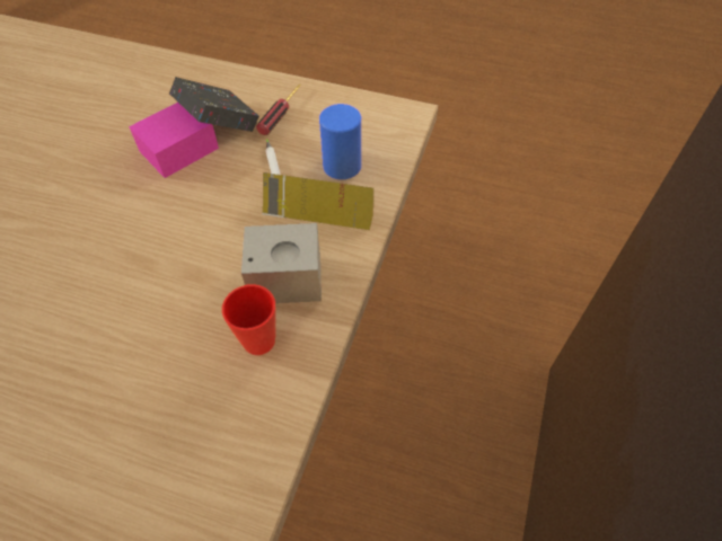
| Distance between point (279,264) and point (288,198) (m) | 0.132m |
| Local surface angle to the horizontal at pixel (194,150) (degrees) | 90° |
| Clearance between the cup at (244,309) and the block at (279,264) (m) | 0.021m |
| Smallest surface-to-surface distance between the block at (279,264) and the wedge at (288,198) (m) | 0.049m |
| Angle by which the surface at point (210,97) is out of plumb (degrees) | 51° |
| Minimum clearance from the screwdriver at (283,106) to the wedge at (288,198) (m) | 0.112m |
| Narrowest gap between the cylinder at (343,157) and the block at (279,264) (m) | 0.123m |
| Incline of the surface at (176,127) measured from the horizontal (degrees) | 0° |
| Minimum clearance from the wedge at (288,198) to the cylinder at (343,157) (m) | 0.048m |
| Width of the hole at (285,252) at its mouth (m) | 0.031m |
